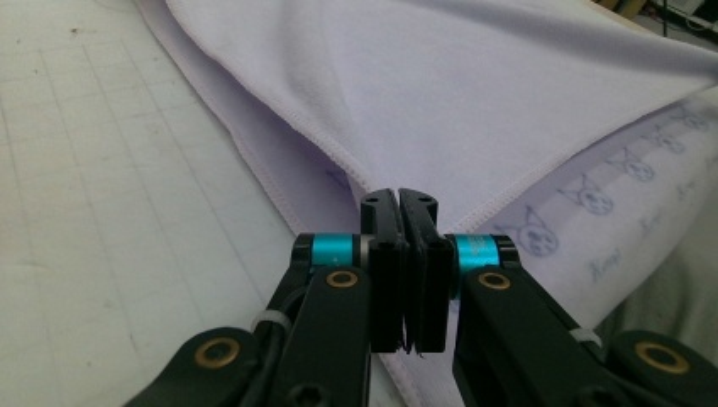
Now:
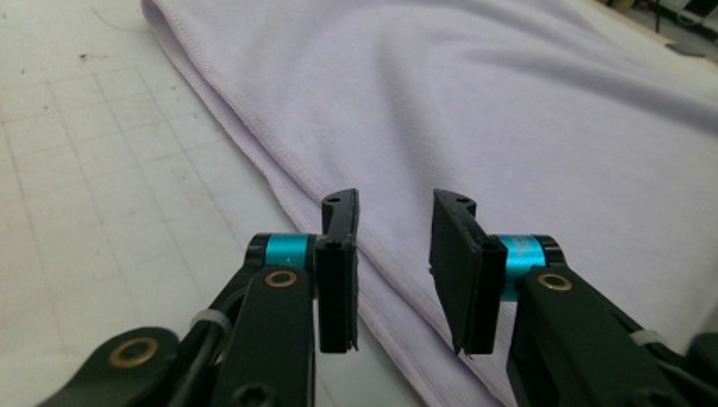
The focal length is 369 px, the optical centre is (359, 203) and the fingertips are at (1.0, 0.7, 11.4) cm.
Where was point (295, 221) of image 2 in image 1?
[251, 166]
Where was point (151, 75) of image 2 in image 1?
[135, 48]
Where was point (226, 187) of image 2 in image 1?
[194, 141]
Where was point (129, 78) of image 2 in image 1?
[115, 50]
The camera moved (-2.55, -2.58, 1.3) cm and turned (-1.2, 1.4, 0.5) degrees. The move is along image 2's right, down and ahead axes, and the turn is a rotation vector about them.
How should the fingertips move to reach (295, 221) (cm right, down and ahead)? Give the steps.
Match in image 1: (251, 166)
Lens distortion: small
Without the rotation = (251, 166) rotated by (1.2, -1.4, -0.5) degrees = (241, 159)
Shift in y = 159 − 221 = -62 px
Pixels from centre = 159 − 203 = -44 px
Depth = (focal length × move down − pixels from centre × move ahead) / shift = (369 × (-2.58) − (-44) × 1.3) / (-62) = (-952.02 − (-57.2)) / (-62) = -894.82 / (-62) = 14.4 cm
Right of the camera = (x − centre x) × depth / focal length = (295 − 359) × 14.4 / 369 = -2.5 cm
Down from the camera = (y − centre y) × depth / focal length = (221 − 203) × 14.4 / 369 = 0.7 cm
From the fingertips = (right, down, depth) − fingertips = (-2.5, 0.7, 14.4) − (1.0, 0.7, 11.4) = (-3.5, 0.0, 3.0) cm
Is that point where the fingertips would close? no
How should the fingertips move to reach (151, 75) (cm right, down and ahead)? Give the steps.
Match in image 1: (135, 48)
Lens distortion: small
Without the rotation = (135, 48) rotated by (1.2, -1.4, -0.5) degrees = (119, 38)
Shift in y = 38 − 75 = -37 px
Pixels from centre = 38 − 203 = -165 px
Depth = (focal length × move down − pixels from centre × move ahead) / shift = (369 × (-2.58) − (-165) × 1.3) / (-37) = (-952.02 − (-214.5)) / (-37) = -737.52 / (-37) = 19.9 cm
Right of the camera = (x − centre x) × depth / focal length = (151 − 359) × 19.9 / 369 = -11.2 cm
Down from the camera = (y − centre y) × depth / focal length = (75 − 203) × 19.9 / 369 = -6.9 cm
From the fingertips = (right, down, depth) − fingertips = (-11.2, -6.9, 19.9) − (1.0, 0.7, 11.4) = (-12.2, -7.6, 8.5) cm
Is that point where the fingertips would close? no
